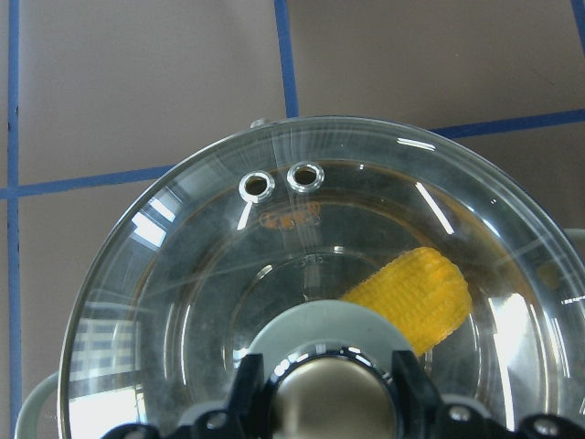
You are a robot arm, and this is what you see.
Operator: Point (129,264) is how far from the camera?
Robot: 21 centimeters
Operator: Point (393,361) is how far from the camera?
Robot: 14 centimeters
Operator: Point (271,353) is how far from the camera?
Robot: 15 centimeters
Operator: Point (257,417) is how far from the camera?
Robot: 12 centimeters
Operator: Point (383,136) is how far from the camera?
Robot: 21 centimeters
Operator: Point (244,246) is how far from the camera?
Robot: 24 centimeters
